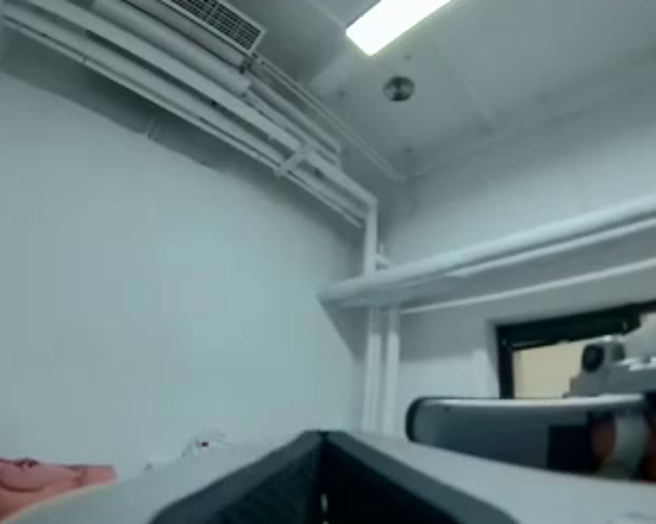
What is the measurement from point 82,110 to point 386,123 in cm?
217.9

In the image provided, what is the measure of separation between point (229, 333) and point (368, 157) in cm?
174.7

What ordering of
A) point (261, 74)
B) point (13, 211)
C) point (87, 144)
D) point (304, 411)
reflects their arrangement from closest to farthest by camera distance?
point (13, 211)
point (87, 144)
point (261, 74)
point (304, 411)

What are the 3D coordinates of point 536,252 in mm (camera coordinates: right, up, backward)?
(1105, 59, -1579)

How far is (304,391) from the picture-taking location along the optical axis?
226.7 cm

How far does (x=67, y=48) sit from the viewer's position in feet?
4.14

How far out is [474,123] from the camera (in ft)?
7.90

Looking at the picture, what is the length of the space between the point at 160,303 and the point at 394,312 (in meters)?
1.65

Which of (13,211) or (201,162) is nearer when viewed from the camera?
(13,211)

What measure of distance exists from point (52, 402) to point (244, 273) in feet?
4.48

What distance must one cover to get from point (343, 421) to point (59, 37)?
320.1 centimetres

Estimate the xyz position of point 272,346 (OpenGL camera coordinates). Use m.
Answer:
(-0.382, -0.588, -2.163)

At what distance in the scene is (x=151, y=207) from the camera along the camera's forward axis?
177.3cm

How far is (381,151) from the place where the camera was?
275.4 cm

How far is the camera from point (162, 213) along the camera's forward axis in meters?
1.81

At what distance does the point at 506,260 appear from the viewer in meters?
1.69

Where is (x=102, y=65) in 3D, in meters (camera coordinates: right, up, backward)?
(-1.225, 1.114, -1.408)

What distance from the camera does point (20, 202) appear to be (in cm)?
123.6

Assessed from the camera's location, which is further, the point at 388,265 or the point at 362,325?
the point at 362,325

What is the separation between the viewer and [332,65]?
1976 mm

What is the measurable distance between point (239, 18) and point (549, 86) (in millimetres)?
2128

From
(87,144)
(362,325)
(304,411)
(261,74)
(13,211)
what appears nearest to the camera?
(13,211)
